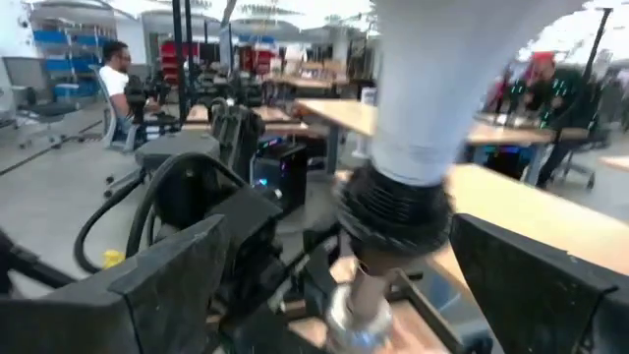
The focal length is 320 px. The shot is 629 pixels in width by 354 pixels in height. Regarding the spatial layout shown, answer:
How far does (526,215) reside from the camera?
0.966 m

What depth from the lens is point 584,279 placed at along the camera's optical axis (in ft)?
0.200

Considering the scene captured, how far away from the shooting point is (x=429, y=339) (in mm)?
596

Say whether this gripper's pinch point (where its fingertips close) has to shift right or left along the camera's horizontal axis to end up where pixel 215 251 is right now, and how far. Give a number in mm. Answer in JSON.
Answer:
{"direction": "left", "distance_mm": 37}

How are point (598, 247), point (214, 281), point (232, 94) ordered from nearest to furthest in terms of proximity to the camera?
point (214, 281)
point (598, 247)
point (232, 94)

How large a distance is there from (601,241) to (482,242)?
3.450 feet

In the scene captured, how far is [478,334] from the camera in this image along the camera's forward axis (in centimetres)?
56.2

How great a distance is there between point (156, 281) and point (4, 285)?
61.7 centimetres

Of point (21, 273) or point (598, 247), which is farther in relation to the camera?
point (598, 247)

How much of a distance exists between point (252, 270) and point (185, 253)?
16.1cm

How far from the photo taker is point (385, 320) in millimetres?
198

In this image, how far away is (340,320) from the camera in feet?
0.635

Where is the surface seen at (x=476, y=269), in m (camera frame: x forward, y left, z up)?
(0.090, -0.047, -0.027)

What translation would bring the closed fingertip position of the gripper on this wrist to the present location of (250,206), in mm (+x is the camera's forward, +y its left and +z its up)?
(110, 54, -3)

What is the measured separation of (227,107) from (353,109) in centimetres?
243.0

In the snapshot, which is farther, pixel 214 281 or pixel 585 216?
pixel 585 216

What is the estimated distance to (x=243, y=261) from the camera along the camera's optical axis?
0.722 feet

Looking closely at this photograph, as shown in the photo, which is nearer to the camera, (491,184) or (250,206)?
(250,206)

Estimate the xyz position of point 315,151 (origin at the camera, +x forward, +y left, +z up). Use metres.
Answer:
(3.429, -0.028, 0.255)

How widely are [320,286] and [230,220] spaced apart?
0.289 ft

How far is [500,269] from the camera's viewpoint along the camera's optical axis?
80 mm

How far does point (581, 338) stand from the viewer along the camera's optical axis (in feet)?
0.196

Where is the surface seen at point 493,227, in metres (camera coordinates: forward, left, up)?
(0.088, -0.051, -0.015)

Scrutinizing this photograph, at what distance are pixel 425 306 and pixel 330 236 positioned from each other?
0.495m

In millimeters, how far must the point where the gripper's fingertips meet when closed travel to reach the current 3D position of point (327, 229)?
170

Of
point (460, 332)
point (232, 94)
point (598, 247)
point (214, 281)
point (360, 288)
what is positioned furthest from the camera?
point (232, 94)

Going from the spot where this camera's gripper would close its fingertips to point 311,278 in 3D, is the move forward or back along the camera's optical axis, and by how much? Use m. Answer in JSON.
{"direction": "forward", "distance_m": 0.138}
